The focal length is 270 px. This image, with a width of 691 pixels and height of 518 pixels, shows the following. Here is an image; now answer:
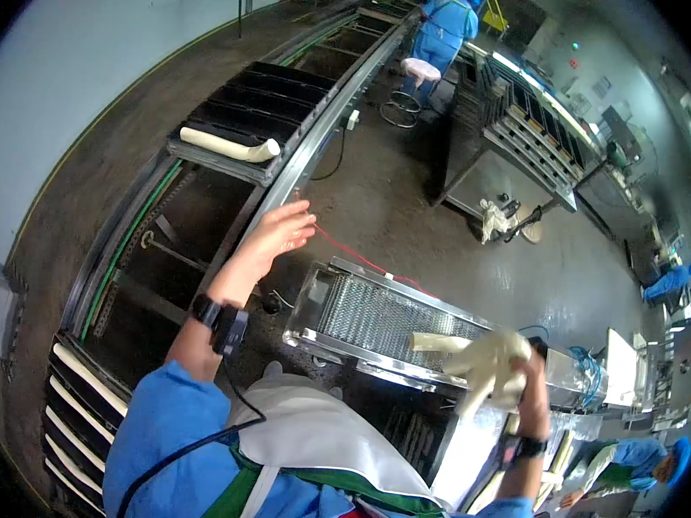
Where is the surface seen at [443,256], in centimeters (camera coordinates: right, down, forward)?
(72.1, -2.3, 187.7)

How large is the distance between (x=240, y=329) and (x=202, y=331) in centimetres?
6.5

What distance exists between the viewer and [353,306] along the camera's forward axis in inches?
26.93

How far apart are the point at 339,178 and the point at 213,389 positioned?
173.6cm

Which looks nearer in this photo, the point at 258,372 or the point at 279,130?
the point at 279,130

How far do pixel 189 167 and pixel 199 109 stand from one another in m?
0.236

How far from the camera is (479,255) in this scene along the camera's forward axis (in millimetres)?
1923

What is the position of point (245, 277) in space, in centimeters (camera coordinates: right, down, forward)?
(-13.7, 2.5, 34.7)

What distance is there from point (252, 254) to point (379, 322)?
43.5cm

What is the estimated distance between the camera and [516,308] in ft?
6.285

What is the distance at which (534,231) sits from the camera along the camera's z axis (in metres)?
2.198

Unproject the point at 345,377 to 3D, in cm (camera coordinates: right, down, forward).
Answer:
(0.0, 67.4, 140.4)

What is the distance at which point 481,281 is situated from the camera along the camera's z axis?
189.5 cm

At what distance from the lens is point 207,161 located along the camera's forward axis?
66.7 centimetres

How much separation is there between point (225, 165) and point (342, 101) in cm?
56.1

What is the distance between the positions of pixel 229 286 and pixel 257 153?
19.43 inches

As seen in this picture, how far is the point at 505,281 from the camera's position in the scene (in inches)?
76.16

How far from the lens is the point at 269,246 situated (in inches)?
14.28

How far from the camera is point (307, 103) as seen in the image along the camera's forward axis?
2.576ft
